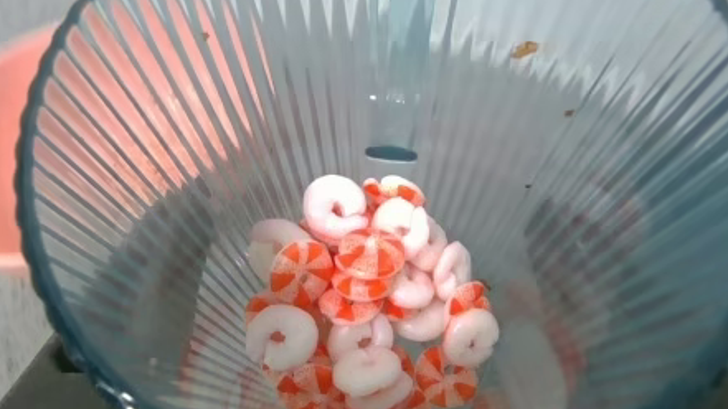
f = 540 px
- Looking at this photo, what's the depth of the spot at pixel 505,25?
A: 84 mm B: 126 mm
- B
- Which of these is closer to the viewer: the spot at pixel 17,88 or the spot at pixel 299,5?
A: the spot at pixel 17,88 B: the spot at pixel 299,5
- B
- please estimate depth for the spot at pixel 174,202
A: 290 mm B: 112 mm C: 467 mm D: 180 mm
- B
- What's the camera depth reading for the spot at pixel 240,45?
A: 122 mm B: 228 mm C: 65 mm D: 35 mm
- A
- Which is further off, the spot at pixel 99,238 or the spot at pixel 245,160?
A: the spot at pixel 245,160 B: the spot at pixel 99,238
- A
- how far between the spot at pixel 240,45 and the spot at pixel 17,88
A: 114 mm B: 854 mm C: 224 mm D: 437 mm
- C
